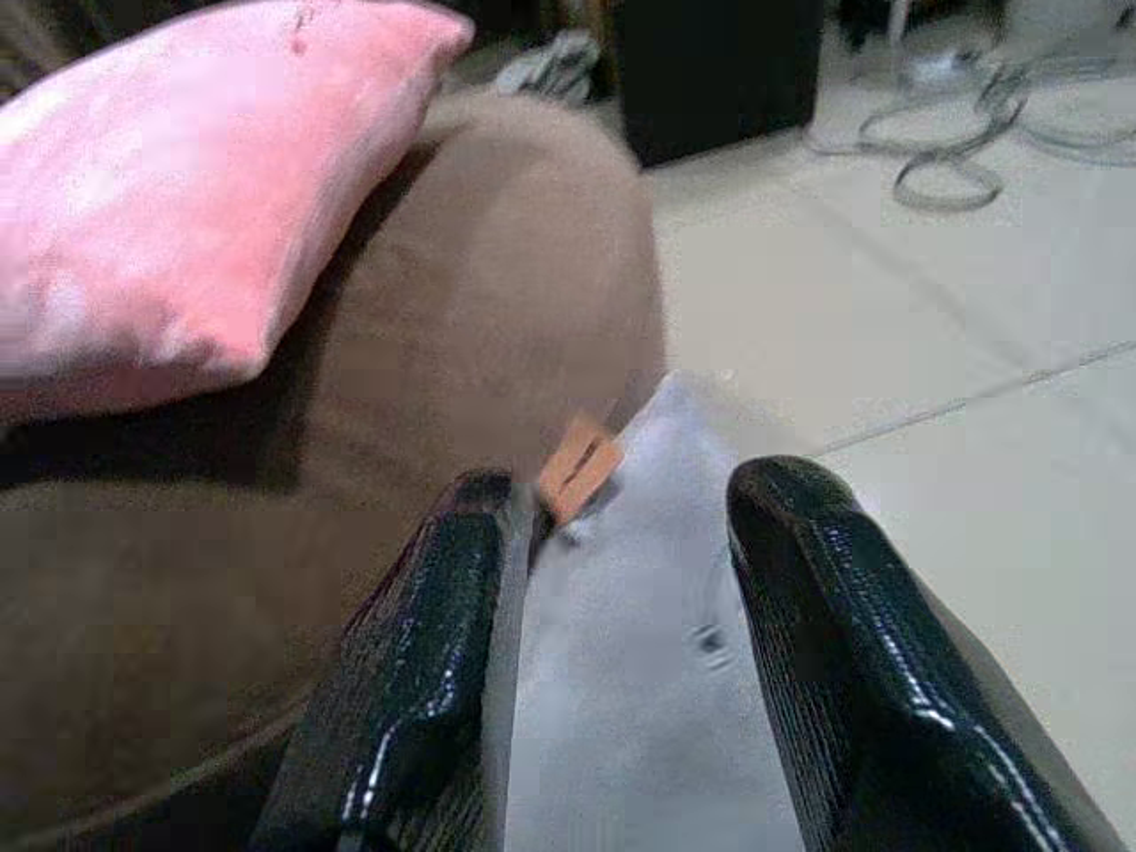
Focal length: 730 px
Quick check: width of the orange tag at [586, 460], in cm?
Approximately 4.5 centimeters.

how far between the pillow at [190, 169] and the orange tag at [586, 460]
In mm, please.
Approximately 229 millimeters.

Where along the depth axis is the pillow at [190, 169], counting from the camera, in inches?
Approximately 13.2 inches.

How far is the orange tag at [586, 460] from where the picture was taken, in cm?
Approximately 35.5 centimeters.

